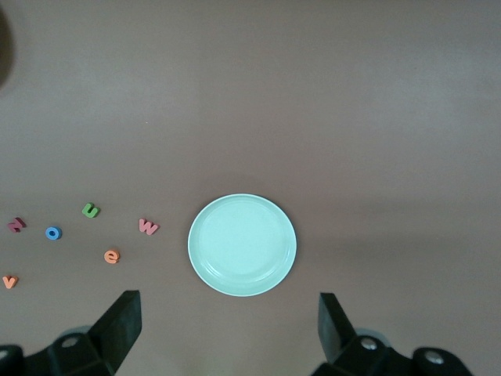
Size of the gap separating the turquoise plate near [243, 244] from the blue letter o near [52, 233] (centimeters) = 25
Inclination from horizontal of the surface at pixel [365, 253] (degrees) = 0
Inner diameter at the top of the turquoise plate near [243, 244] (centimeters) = 19
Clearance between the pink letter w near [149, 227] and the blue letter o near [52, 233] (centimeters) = 15
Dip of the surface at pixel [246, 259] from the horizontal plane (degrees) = 2
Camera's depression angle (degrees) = 80
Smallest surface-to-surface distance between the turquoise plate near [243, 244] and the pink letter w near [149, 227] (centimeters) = 6
